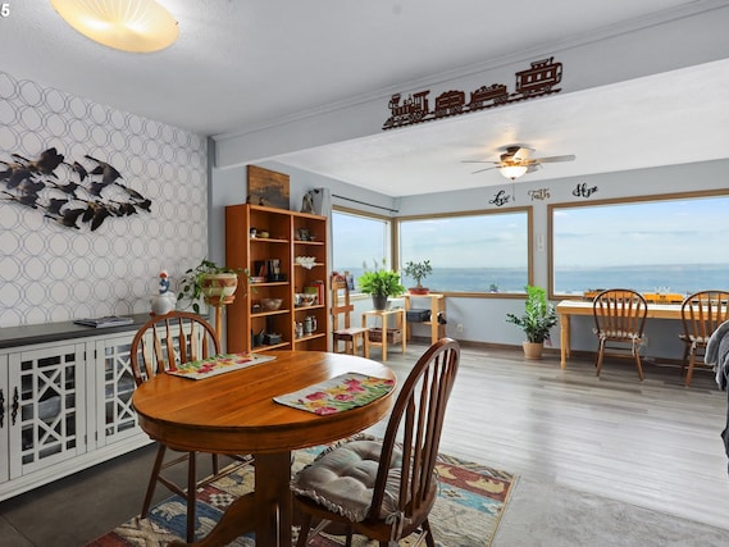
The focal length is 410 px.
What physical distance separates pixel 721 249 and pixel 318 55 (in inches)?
201

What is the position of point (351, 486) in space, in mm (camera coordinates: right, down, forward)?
(-42, 693, 1324)

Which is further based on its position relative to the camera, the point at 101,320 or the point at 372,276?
the point at 372,276

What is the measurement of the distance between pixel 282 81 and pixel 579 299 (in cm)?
457

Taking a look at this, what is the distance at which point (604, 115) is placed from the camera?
310 cm

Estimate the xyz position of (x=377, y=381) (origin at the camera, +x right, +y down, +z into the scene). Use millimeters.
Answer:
(49, 412, 1558)

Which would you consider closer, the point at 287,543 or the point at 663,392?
the point at 287,543

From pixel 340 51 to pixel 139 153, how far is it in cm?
181

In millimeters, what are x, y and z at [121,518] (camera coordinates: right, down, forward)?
(-1171, 1177, 1945)

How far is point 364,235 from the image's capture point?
607cm

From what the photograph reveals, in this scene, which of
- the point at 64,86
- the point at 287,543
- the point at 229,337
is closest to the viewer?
the point at 287,543

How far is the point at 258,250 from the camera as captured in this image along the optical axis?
13.2 ft

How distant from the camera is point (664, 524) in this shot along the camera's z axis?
1892 mm

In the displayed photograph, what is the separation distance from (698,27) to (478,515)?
245 centimetres

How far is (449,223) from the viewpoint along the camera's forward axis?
6.34 m

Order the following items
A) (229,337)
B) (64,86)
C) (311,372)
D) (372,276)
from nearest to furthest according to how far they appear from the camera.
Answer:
(311,372)
(64,86)
(229,337)
(372,276)

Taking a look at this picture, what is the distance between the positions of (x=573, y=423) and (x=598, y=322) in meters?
2.19

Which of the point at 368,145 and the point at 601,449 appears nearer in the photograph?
the point at 601,449

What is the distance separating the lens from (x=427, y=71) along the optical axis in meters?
2.38

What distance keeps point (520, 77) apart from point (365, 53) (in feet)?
2.79

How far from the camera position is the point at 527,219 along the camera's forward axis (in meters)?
5.69

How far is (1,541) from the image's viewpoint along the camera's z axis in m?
1.79

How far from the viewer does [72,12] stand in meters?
1.41
